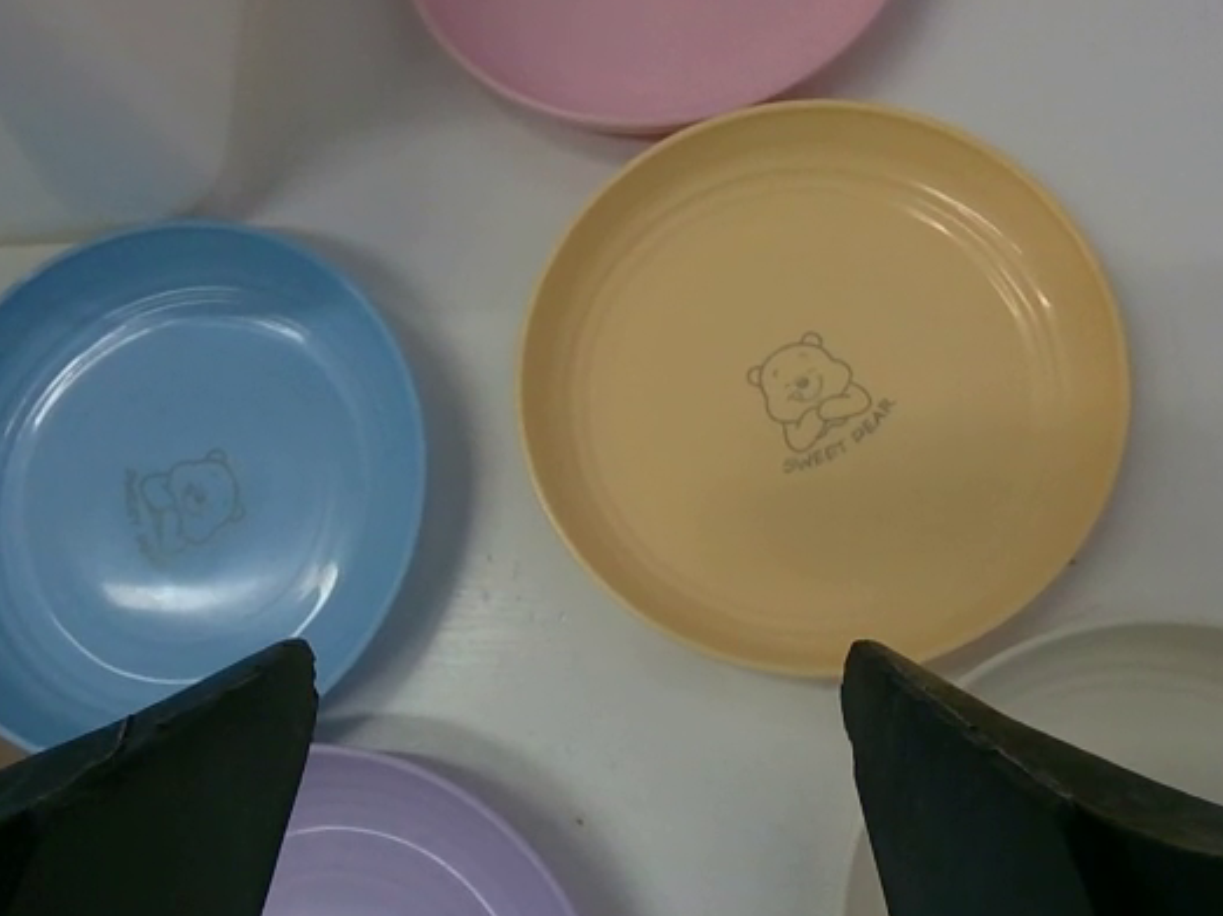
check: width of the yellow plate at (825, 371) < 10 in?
Yes
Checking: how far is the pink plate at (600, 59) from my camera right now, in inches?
About 14.0 in
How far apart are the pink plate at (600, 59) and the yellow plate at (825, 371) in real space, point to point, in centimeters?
About 15.4 cm
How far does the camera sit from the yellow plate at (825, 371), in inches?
About 12.7 in
